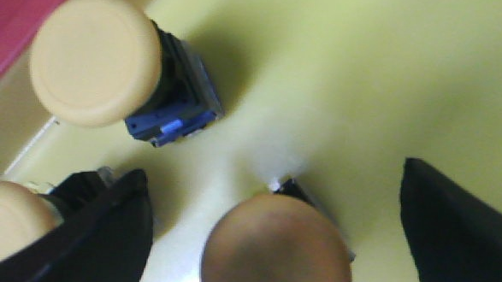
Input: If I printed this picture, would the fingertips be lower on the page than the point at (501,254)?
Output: no
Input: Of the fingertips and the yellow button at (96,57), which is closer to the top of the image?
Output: the yellow button at (96,57)
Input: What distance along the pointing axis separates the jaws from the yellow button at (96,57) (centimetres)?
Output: 1.6 cm
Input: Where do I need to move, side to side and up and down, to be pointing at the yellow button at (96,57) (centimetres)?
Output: 5.2 cm to the left; 3.5 cm up
